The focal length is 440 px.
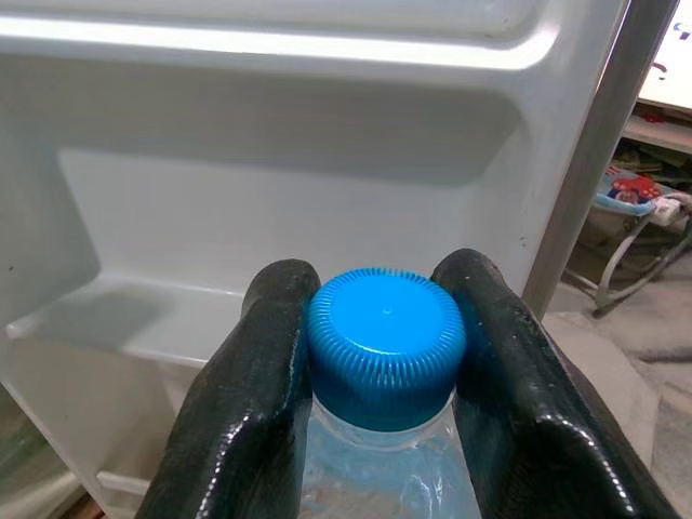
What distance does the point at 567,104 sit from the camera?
151 millimetres

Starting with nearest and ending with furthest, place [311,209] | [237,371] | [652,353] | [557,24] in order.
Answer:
[237,371] < [557,24] < [311,209] < [652,353]

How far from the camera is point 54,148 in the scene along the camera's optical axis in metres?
0.29

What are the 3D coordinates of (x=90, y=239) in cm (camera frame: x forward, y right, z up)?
(33.7, -20.1, 1.5)

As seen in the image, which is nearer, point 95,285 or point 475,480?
point 475,480

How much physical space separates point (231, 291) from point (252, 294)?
0.26m

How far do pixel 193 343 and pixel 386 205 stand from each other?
0.17 m

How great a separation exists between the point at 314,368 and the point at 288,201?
0.665 ft

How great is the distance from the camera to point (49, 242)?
0.33m

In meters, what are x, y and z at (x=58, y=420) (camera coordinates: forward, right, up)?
(0.398, -0.266, -0.150)

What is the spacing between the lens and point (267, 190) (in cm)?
26.6

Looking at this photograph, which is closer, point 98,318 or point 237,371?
point 237,371

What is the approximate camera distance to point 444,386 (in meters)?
0.07

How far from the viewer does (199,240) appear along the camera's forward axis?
30.8cm

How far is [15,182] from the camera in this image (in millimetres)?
294

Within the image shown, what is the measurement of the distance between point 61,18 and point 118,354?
214 millimetres

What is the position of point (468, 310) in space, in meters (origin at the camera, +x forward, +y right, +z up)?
(0.077, 0.022, -0.009)

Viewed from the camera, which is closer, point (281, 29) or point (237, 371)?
point (237, 371)

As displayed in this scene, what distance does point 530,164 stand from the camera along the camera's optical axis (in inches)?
6.82

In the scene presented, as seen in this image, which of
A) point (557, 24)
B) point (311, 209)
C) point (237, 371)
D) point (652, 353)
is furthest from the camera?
point (652, 353)

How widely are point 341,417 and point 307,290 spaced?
0.02m

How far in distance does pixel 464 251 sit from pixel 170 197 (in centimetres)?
24.5

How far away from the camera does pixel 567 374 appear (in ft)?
0.20
